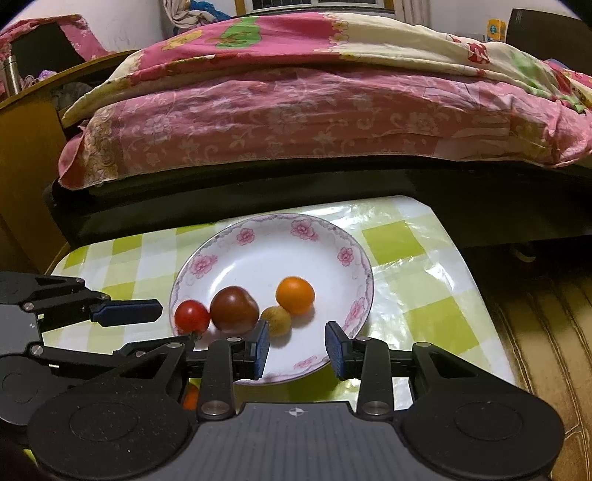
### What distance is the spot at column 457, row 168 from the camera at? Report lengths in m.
The spot at column 457, row 168 sits about 0.296 m away.

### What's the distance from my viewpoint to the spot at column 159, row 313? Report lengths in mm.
Depth: 184 mm.

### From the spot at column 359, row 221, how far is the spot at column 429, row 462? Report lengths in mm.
Estimated: 281 mm.

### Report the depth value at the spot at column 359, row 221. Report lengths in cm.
It's roughly 30.1 cm from the lens.

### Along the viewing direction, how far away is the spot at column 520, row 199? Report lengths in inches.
I'd estimate 12.5 in.

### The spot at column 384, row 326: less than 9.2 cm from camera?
Nope

